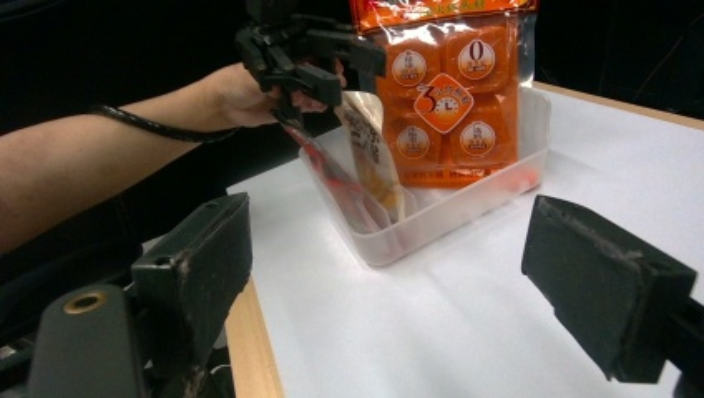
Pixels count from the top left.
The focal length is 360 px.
z offset the point at [141, 252] from the point at [344, 367]: 16.3 cm.
distance camera to the point at [474, 24]: 35.6 cm.
the point at [444, 347] z-depth: 26.9 cm.
less depth (the point at [120, 320] vs the point at [181, 62]): The point at [120, 320].
